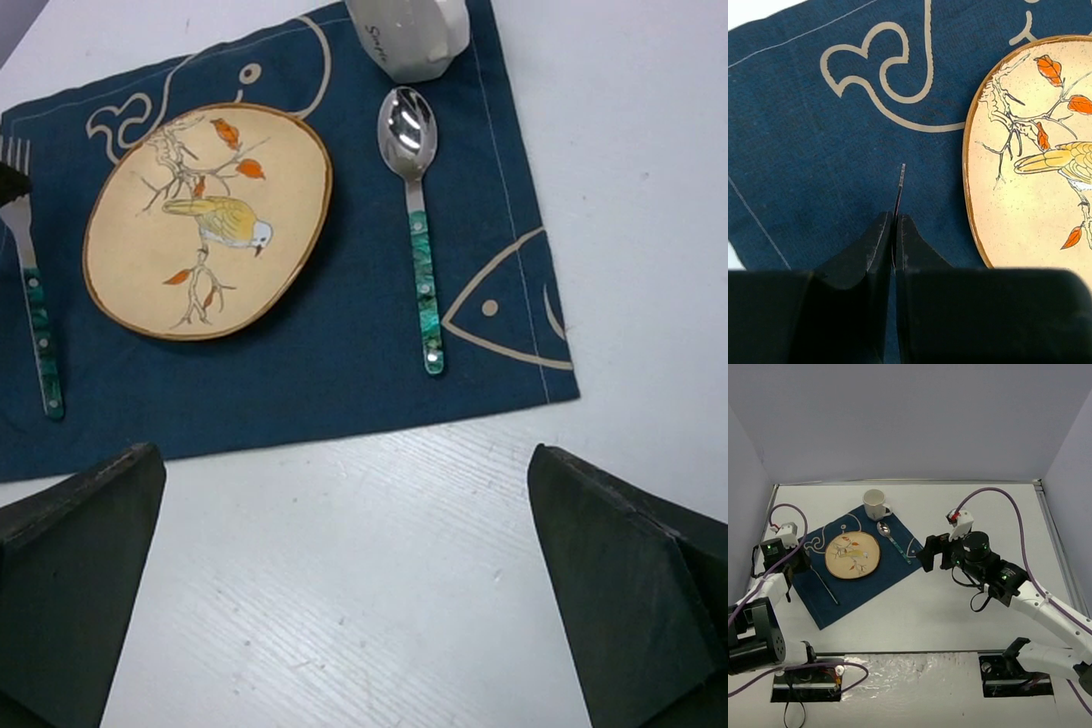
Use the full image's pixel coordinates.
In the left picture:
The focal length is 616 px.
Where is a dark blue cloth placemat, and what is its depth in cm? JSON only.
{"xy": [316, 373], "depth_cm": 40.4}
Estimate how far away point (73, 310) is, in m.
0.481
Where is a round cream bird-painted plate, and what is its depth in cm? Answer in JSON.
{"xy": [209, 218], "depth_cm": 46.1}
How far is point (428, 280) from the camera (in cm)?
39.5
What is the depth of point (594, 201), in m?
0.389
